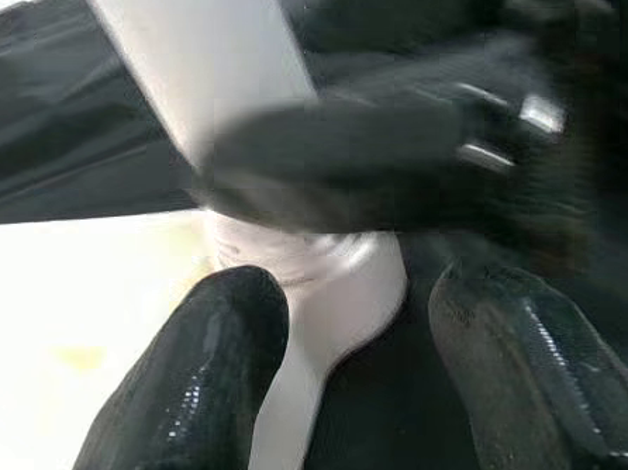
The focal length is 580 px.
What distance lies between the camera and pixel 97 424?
0.064 m

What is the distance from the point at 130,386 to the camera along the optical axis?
65mm

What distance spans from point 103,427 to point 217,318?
0.019 meters

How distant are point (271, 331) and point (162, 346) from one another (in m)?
0.023

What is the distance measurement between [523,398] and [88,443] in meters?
0.050

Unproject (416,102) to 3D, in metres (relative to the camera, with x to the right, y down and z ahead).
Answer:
(0.014, -0.019, 0.080)

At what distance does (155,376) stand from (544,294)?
0.049 m

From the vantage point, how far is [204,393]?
63 millimetres

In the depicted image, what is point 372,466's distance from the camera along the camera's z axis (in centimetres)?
14.2

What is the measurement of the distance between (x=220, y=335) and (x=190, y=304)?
1.0cm

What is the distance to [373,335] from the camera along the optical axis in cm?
17.3

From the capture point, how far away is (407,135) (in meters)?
0.080

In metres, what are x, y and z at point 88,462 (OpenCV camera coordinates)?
(-0.024, 0.024, 0.059)

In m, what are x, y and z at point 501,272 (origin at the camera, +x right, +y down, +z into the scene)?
(0.027, 0.005, 0.081)

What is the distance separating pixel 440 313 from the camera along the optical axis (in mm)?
92

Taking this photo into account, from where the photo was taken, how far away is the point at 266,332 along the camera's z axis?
0.087 m

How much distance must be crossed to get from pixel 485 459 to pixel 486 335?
0.062ft

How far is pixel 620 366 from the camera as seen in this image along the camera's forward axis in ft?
0.207
